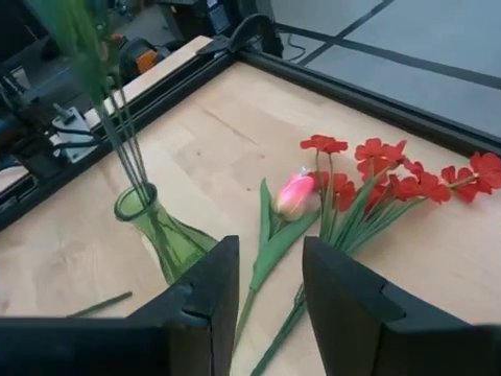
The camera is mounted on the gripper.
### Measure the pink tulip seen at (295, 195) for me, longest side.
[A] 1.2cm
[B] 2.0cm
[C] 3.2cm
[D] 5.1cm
D

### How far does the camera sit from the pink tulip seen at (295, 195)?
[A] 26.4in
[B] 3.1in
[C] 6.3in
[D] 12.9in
D

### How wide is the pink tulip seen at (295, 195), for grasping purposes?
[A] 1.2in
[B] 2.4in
A

